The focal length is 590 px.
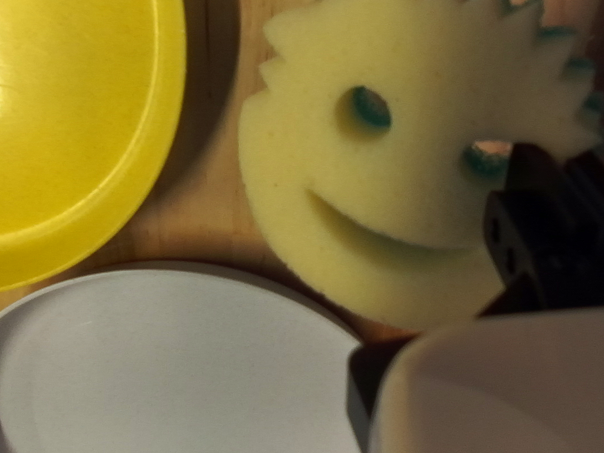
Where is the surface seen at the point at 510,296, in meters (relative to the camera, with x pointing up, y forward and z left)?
(-0.013, 0.111, -0.039)

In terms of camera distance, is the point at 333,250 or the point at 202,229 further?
the point at 202,229

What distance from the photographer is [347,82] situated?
15.0 centimetres

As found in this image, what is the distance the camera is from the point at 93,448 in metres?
0.356

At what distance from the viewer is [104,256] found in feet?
0.947

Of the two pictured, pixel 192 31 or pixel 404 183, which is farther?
pixel 192 31

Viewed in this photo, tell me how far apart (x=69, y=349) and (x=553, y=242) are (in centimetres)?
27.1

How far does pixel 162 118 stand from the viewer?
236 mm

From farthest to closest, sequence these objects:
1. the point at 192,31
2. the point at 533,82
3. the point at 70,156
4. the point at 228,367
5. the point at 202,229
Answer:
the point at 228,367 → the point at 202,229 → the point at 70,156 → the point at 192,31 → the point at 533,82

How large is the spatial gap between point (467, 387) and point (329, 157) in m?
0.097

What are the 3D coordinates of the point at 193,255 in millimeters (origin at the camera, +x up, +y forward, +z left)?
(-14, 287, 52)

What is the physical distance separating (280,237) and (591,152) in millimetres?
86

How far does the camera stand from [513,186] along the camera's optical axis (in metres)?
0.148

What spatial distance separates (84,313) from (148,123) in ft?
0.377

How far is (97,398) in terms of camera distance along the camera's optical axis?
334mm

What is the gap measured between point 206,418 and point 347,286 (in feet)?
0.655

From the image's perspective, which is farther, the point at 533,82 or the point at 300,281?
the point at 300,281

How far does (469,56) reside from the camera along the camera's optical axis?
0.139 metres

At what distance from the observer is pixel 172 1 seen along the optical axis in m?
0.209

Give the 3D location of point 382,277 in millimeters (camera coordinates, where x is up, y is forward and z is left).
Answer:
(-14, 170, -23)

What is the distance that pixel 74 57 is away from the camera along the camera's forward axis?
236 millimetres

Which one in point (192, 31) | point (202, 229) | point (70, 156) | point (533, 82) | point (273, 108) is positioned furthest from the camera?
point (202, 229)
